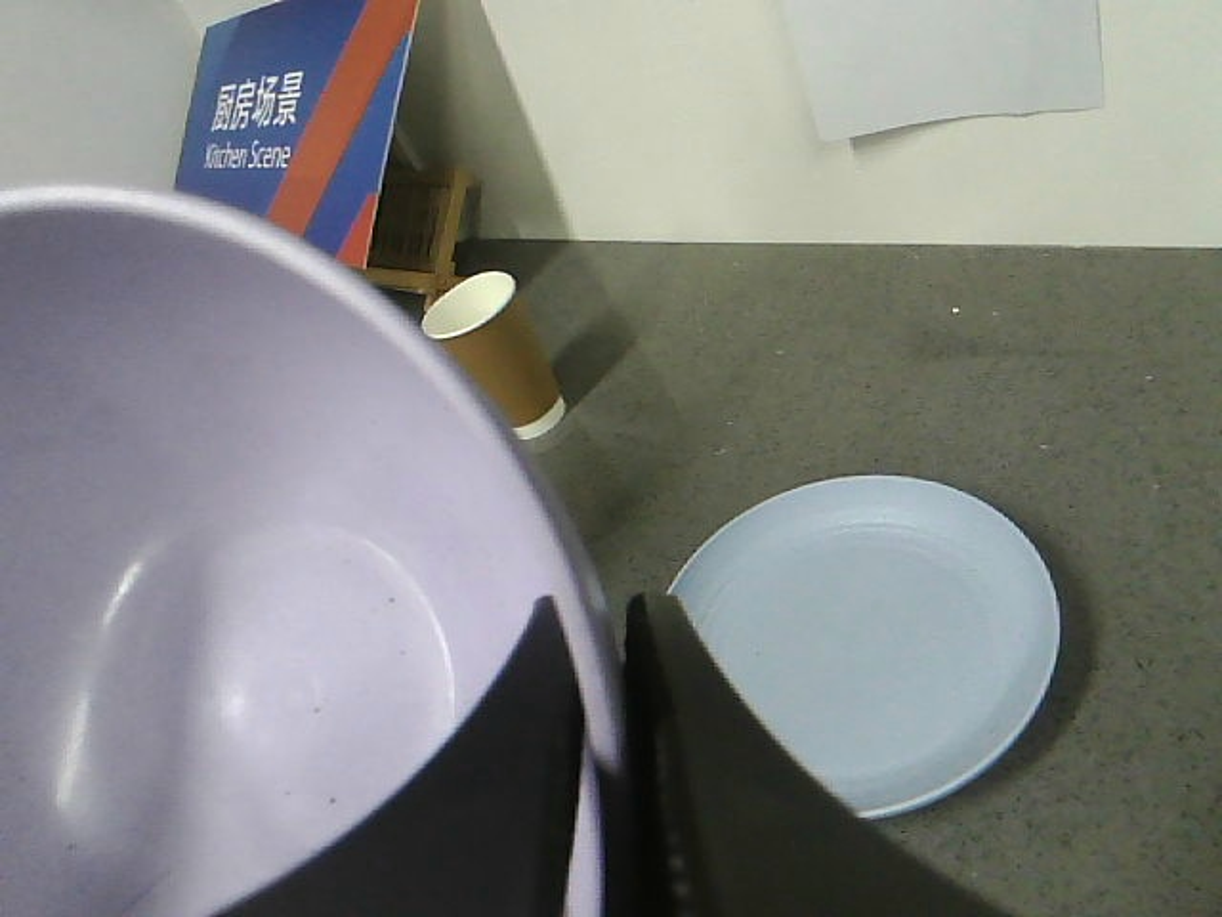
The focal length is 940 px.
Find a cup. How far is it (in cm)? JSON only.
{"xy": [482, 323], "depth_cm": 74.8}
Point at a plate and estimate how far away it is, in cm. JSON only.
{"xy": [875, 612], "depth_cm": 54.1}
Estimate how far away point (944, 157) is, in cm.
74.1
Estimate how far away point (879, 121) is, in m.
0.735
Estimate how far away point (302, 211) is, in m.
1.010
